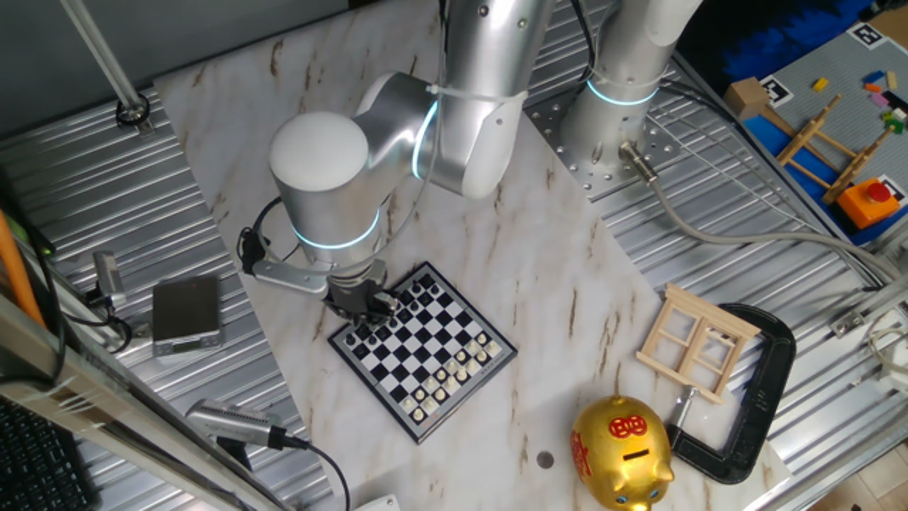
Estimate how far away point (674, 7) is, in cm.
89.2
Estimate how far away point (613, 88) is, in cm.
105.7
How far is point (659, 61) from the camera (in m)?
1.006
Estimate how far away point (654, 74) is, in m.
1.031
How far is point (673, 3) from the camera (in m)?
0.882
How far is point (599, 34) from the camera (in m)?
1.027
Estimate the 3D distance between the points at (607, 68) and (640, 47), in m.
0.072
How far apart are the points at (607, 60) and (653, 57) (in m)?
0.069
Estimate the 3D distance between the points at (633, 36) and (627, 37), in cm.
1.0
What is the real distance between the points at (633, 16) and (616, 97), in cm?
15.8
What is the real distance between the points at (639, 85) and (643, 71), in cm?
3.2
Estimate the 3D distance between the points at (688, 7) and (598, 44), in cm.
15.4
